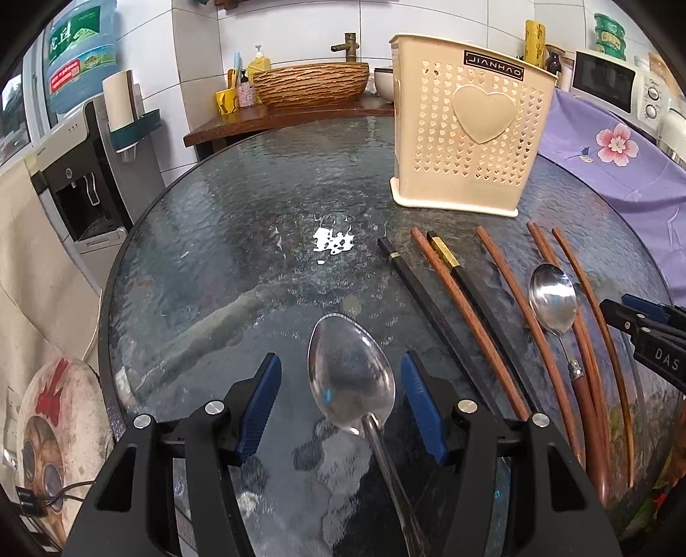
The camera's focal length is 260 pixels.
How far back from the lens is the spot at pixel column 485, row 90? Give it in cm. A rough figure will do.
around 14 cm
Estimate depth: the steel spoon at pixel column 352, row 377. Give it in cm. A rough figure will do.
around 11 cm
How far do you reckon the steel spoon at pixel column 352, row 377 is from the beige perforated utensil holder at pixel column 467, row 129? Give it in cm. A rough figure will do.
around 20 cm
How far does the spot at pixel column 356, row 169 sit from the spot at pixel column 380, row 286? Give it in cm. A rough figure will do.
around 19 cm
